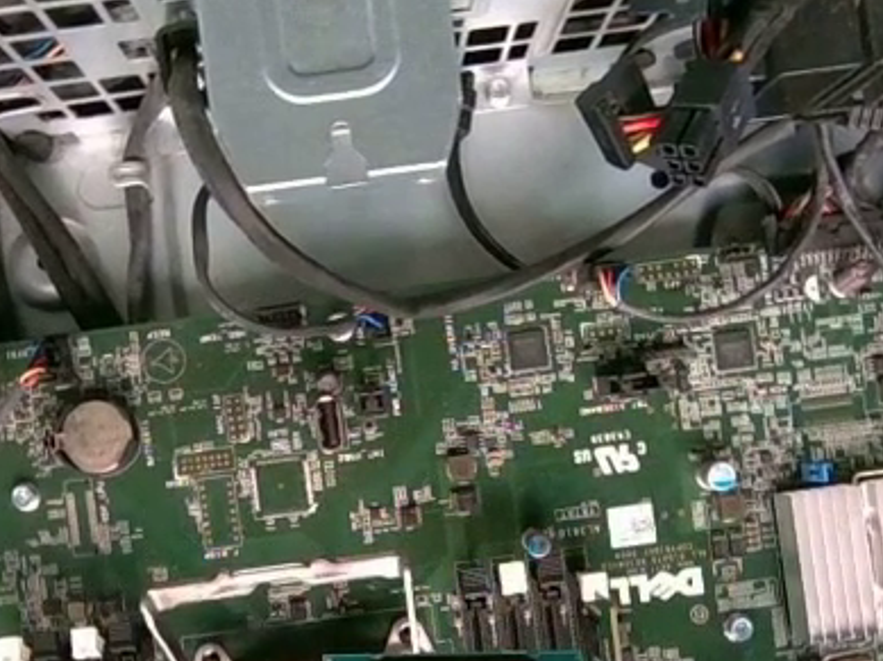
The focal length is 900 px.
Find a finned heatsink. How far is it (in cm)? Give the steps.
Location: (870, 553)
Opposite edges: (859, 483), (881, 631)
Span in the image = √((881 − 859)² + (631 − 483)²) = 150 px
Physical span ≈ 4.1 cm
Distance from the camera = focal length × physical span / span in the image = 900 × 4.1 / 150 = 24.6 cm
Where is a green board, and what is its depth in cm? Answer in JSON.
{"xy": [491, 428], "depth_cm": 25.3}
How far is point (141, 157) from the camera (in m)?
0.267
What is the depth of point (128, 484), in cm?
25.3
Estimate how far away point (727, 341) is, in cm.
25.3
